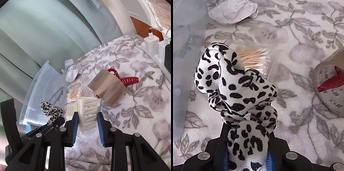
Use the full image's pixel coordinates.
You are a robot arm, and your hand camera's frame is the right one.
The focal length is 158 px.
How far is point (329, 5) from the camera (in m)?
0.337
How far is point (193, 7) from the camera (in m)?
0.206
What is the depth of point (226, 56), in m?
0.087
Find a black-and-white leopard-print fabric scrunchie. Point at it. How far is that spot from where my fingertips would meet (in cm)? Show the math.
Where the fingertips would meet: at (244, 126), depth ≈ 13.1 cm
Black-and-white leopard-print fabric scrunchie: at (237, 94), depth ≈ 8.6 cm
Forward = object depth − fingertip depth = 8.6 − 13.1 = -4.5 cm
Right of the fingertips ≈ -0.4 cm
Down from the fingertips ≈ -3.0 cm
Total distance = √(forward² + right² + down²) = √((-4.5)² + (-0.4)² + (-3.0)²) = 5.4 cm
